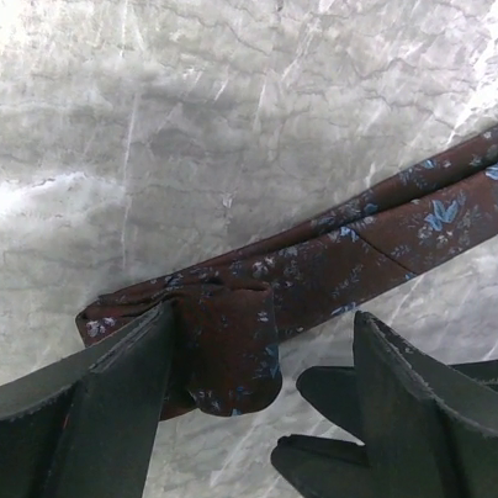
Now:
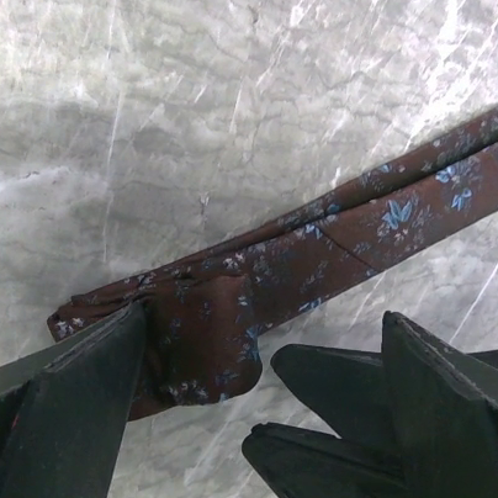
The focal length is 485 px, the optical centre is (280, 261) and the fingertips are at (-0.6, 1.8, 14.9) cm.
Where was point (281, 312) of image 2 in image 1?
[312, 316]
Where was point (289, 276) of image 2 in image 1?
[321, 281]
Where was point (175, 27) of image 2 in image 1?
[192, 20]
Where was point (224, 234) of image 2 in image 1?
[249, 237]
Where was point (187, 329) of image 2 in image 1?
[206, 339]
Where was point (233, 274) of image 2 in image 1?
[255, 286]
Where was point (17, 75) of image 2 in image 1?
[28, 80]
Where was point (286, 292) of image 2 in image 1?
[318, 297]
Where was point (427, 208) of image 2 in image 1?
[474, 208]
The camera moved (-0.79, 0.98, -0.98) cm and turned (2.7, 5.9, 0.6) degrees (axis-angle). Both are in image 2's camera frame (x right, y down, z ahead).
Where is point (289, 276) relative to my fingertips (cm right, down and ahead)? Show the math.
In image 1: (321, 281)
Lens distortion: small
Corrected for the turn = (321, 281) rotated by (-2.7, -5.9, -0.6) degrees = (271, 304)
Parallax in y = 304 - 276 = 28 px
Pixels from centre = 304 - 261 = 43 px
Depth = (focal length · move down - pixels from centre · move ahead) / parallax = (485 · 0.98 - 43 · (-0.98)) / 28 = (475.3 - (-42.14)) / 28 = 517.44 / 28 = 18.5 cm
Right of the camera = (x - centre x) · depth / focal length = (289 - 280) · 18.5 / 485 = 0.3 cm
Down from the camera = (y - centre y) · depth / focal length = (276 - 261) · 18.5 / 485 = 0.6 cm
From the fingertips = (right, down, depth) - fingertips = (0.3, 0.6, 18.5) - (-0.6, 1.8, 14.9) = (0.9, -1.2, 3.6) cm
Is that point where the fingertips would close? no
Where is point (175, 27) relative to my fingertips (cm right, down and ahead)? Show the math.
In image 1: (192, 20)
Lens distortion: small
Corrected for the turn = (192, 20) rotated by (-2.7, -5.9, -0.6) degrees = (139, 44)
Parallax in x = 139 - 175 = -36 px
Pixels from centre = 139 - 280 = -141 px
Depth = (focal length · move right - pixels from centre · move ahead) / parallax = (485 · (-0.79) - (-141) · (-0.98)) / (-36) = (-383.15 - 138.18) / (-36) = -521.33 / (-36) = 14.5 cm
Right of the camera = (x - centre x) · depth / focal length = (175 - 280) · 14.5 / 485 = -3.1 cm
Down from the camera = (y - centre y) · depth / focal length = (27 - 261) · 14.5 / 485 = -7.0 cm
From the fingertips = (right, down, depth) - fingertips = (-3.1, -7.0, 14.5) - (-0.6, 1.8, 14.9) = (-2.5, -8.8, -0.4) cm
Is that point where the fingertips would close? no
